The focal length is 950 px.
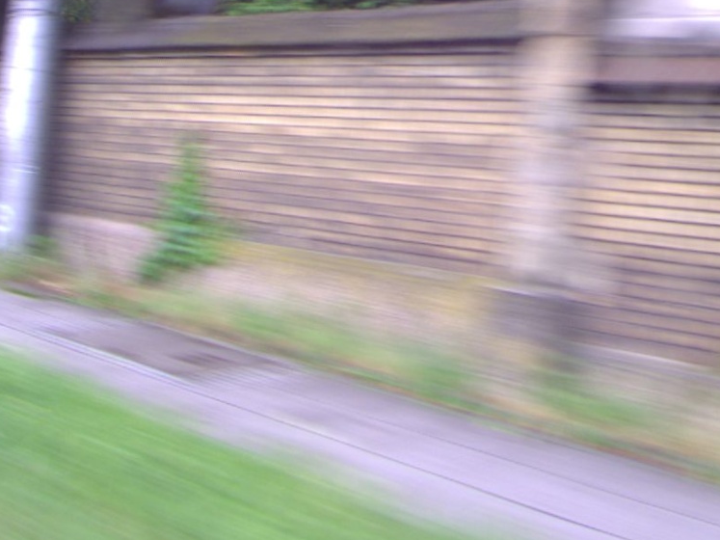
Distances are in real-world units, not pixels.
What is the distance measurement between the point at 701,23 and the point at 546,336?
216 cm

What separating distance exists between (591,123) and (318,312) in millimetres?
2604

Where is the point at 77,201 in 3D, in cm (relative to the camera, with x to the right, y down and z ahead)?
(-273, -66, 964)

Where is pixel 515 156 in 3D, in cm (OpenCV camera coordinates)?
(105, -74, 635)

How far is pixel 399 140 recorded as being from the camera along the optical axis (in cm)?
697

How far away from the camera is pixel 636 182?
576 centimetres

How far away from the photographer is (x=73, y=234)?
9570 mm

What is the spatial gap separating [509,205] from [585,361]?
1.15 metres

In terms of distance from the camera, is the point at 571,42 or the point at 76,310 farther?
the point at 76,310

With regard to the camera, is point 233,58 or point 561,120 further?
point 233,58

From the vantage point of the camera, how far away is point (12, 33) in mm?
9538

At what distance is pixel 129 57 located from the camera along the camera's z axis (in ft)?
29.7

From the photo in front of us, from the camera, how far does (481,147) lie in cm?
652

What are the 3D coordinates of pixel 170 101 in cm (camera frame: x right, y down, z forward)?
(-169, -146, 873)

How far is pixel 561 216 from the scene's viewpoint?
5930 millimetres

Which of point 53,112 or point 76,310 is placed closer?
point 76,310

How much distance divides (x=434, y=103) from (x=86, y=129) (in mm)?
4159

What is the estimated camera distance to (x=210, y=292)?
26.9 feet

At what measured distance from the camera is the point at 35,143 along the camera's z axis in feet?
31.3

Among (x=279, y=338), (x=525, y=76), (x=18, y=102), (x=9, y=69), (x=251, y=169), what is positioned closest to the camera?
(x=525, y=76)

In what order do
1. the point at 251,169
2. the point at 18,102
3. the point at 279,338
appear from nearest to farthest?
1. the point at 279,338
2. the point at 251,169
3. the point at 18,102

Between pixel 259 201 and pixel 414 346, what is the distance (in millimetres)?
2051

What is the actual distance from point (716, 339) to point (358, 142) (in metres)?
3.08
